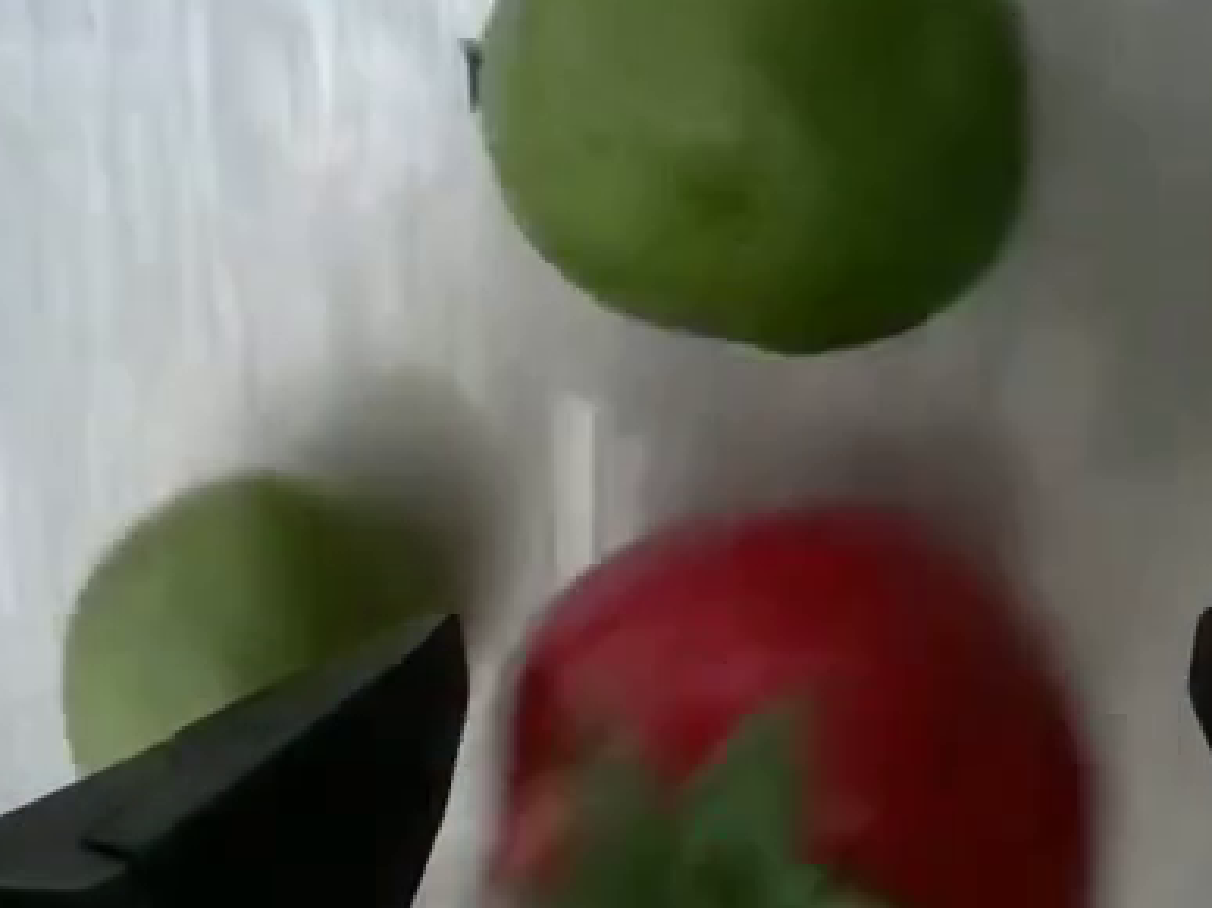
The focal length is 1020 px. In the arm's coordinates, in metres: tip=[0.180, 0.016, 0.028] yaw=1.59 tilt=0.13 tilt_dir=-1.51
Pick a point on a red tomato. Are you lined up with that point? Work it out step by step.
Red tomato: at (790, 774)
Going straight down, the gripper lands at: (830, 663)
Gap right in the picture ~ -0.003 m
Gap up in the picture ~ -0.003 m
Picture right, in the arm's axes = (cos(yaw), sin(yaw)) = (cos(1.59), sin(1.59)) = (-0.019, 1.000)
Picture up, in the arm's axes = (-sin(yaw), cos(yaw)) = (-1.000, -0.019)
Move = gap right * picture right + gap up * picture up = -0.003 * (-0.019, 1.000) + (-0.003) * (-1.000, -0.019) = (0.003, -0.003) m
New position = tip + move = (0.180, 0.016) + (0.003, -0.003) = (0.183, 0.013) m
Distance to move = sqrt(0.003**2 + (-0.003)**2) = 0.004 m
Lined up (within 0.02 m)? 0.004 < 0.02, so yes
